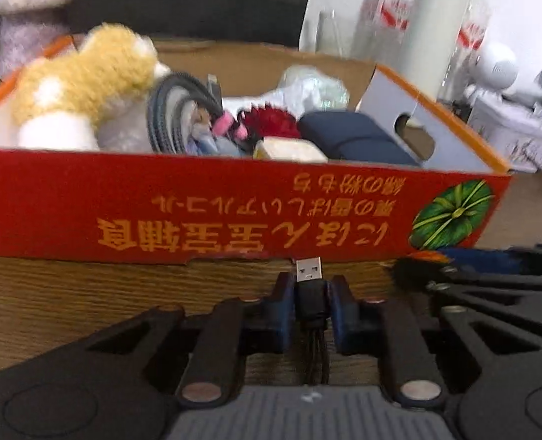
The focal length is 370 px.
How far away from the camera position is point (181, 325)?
0.300 feet

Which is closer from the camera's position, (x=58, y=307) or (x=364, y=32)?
(x=58, y=307)

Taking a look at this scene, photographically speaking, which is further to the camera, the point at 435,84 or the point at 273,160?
the point at 435,84

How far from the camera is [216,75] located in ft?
1.123

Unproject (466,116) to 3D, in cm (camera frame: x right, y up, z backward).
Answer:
(29.1, 15.4, -49.0)

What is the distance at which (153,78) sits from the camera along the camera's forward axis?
8.22 inches

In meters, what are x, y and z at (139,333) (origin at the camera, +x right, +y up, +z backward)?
(-0.033, -0.029, -0.087)

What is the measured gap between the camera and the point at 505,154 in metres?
0.371

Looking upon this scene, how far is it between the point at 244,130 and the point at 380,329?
8.26 inches

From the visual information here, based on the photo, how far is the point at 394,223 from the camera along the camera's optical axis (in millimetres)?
196

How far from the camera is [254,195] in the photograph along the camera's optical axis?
168mm

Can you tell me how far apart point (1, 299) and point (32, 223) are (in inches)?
1.76

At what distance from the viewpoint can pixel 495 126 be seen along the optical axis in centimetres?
35.9

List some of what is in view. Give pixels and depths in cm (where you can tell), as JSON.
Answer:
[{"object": "red cardboard box", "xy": [216, 206], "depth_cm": 16.9}, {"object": "yellow plush toy", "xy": [86, 81], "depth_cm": 18.9}, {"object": "coiled grey cable", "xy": [176, 111]}, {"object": "navy pouch", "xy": [357, 141], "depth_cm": 25.5}, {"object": "black USB cable", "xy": [310, 291]}]

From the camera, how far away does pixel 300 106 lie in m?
0.315

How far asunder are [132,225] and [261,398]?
0.129 m

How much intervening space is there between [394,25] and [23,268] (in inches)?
18.79

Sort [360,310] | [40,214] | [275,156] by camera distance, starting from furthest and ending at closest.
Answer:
[275,156] > [40,214] > [360,310]
